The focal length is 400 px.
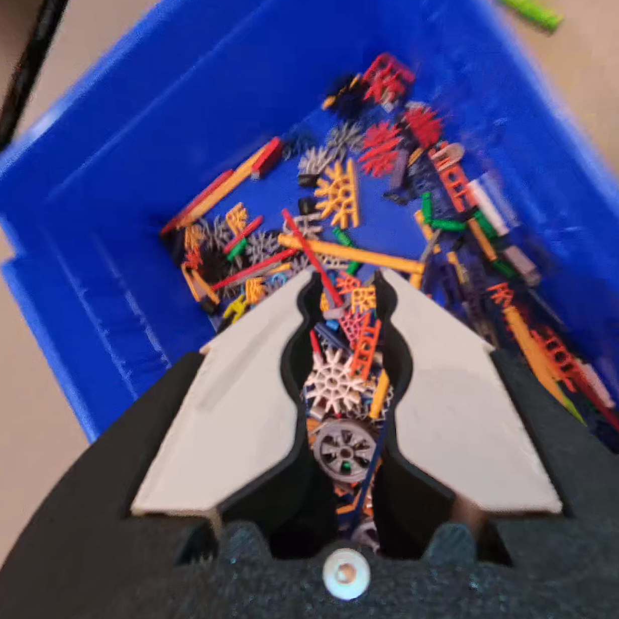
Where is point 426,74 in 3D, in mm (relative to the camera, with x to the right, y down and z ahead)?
(58, -113, 191)

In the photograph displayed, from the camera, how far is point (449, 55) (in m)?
0.156

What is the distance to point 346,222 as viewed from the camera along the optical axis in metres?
0.237

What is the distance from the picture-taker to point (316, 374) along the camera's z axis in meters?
0.236

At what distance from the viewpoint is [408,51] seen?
198mm

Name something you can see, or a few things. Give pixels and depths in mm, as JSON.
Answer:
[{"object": "grey wheel hub", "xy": [343, 451], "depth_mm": 236}, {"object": "blue bin", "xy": [236, 68], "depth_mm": 192}]

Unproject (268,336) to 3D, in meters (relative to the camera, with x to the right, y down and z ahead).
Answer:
(-0.009, 0.007, 0.101)

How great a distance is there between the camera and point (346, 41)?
0.670 feet

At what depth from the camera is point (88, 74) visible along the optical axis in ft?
0.558

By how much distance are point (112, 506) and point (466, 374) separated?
69 millimetres

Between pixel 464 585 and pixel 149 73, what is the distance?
201mm

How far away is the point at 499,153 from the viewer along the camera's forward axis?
0.164 meters

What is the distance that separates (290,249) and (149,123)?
9.2cm

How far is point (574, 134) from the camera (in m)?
0.110
